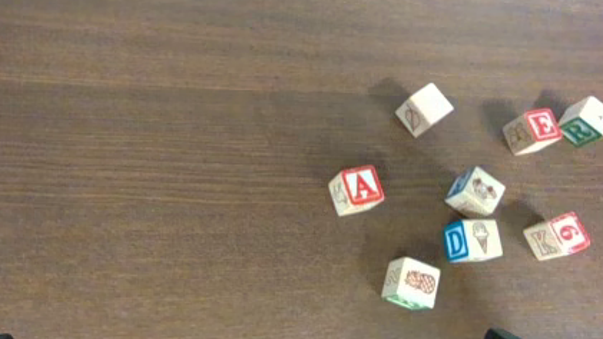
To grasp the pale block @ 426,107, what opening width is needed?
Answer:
4.1 cm
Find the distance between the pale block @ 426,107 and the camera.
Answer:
40.5 cm
